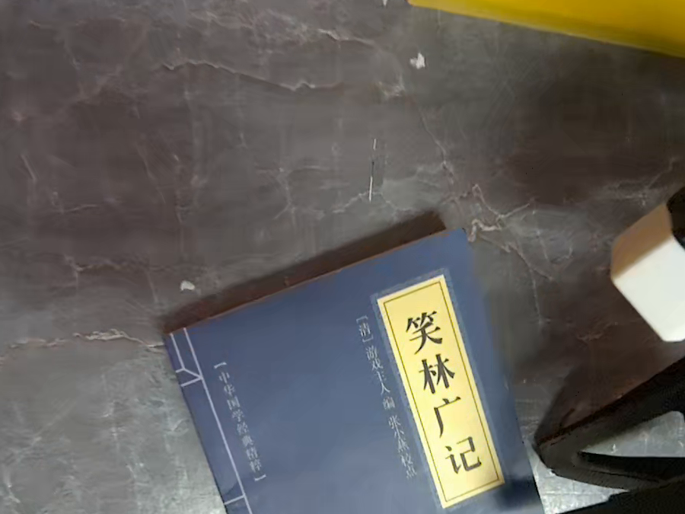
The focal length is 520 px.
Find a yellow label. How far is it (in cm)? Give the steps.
Location: (417, 311)
Endpoints: (410, 287), (474, 495)
Span in the image = √((474 − 410)² + (495 − 287)²) = 218 px
Actual span ≈ 9.1 cm
Distance from the camera = focal length × actual span / span in the image = 520 × 9.1 / 218 = 21.7 cm
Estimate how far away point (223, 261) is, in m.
0.217
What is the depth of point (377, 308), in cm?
21.7
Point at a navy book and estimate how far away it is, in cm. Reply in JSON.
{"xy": [346, 393], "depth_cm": 21.7}
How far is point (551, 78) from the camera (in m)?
0.238
